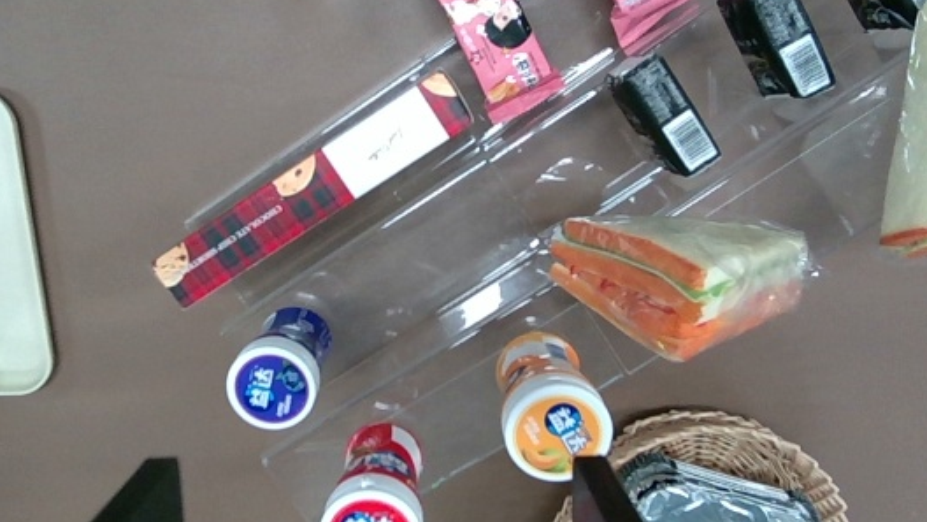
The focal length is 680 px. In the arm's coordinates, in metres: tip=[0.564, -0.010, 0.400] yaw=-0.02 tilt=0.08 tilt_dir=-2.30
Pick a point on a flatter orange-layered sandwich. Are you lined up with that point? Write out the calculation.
Flatter orange-layered sandwich: pixel (678, 278)
Going straight down, the gripper lands at: (442, 201)
Offset right in the image ≈ 0.115 m
Offset up in the image ≈ 0.000 m
Image right, in the arm's axes = (cos(yaw), sin(yaw)) = (cos(-0.02), sin(-0.02)) = (1.000, -0.020)
Image up, in the arm's axes = (-sin(yaw), cos(yaw)) = (0.020, 1.000)
Move = offset right × image right + offset up × image up = 0.115 × (1.000, -0.020) + 0.000 × (0.020, 1.000) = (0.115, -0.002) m
New position = tip + move = (0.564, -0.010) + (0.115, -0.002) = (0.679, -0.012) m
Length of the move = √(0.115² + (-0.002)²) = 0.115 m
Lined up (within 0.02 m)? 0.115 ≥ 0.02, so no
